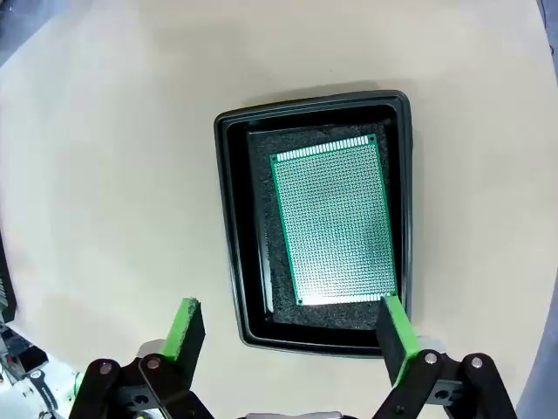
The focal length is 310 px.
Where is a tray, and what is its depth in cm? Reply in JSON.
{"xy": [228, 219], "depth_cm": 23.3}
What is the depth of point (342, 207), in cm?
21.9
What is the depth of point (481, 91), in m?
0.182
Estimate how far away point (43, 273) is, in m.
0.412
